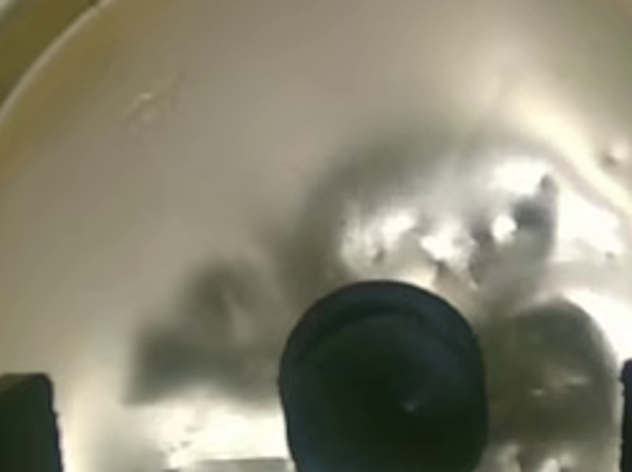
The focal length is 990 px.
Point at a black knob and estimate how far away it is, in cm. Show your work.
Position in the image: (379, 399)
Edges: (284, 415), (485, 386)
Span in the image = √((485 - 284)² + (415 - 386)²) = 203 px
Physical span ≈ 2.3 cm
Distance = focal length × physical span / span in the image = 990 × 2.3 / 203 = 11.2 cm
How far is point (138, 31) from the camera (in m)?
0.134
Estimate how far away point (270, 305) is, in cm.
13.3
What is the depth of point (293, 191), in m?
0.134
